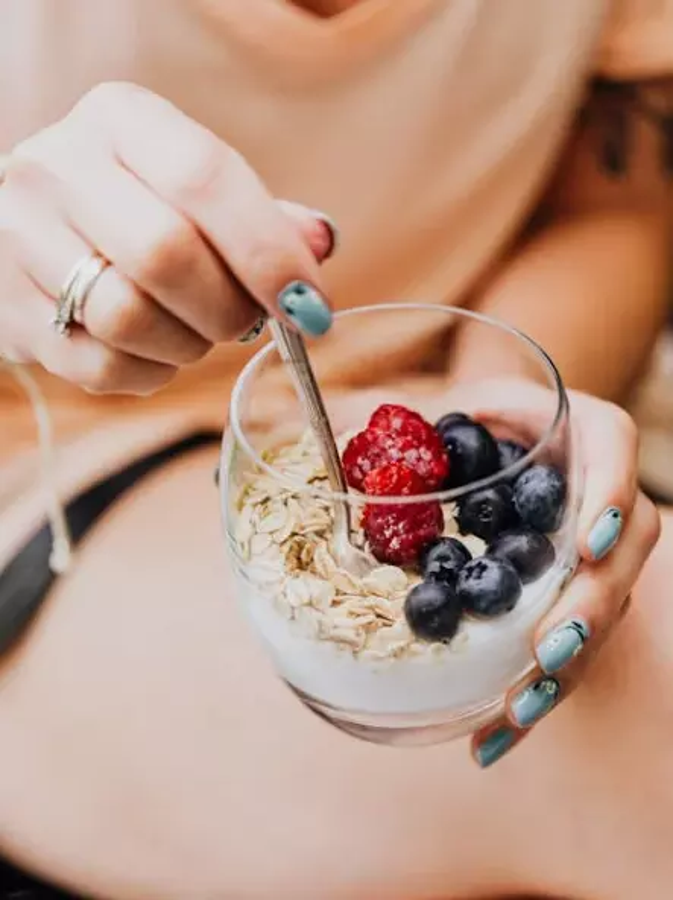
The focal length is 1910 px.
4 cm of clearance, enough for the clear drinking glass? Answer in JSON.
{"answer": false}
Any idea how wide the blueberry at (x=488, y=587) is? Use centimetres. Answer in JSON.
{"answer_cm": 1.5}
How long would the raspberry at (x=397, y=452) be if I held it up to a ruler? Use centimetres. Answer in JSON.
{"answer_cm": 2.5}
